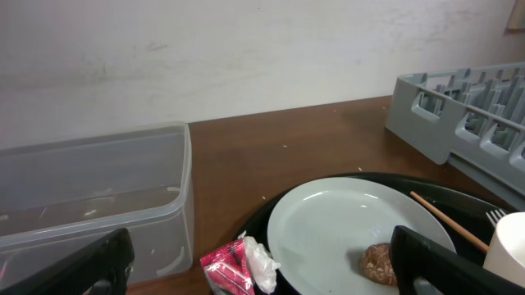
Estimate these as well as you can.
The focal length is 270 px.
Dragging the cup at (504, 263) to the right in the image: toward the centre or away from the centre?
Answer:
away from the centre
When the cup at (504, 263) is pulled away from the white tissue wad at (263, 265), which side of the cup at (504, 263) goes last, right or left?
Answer:
left
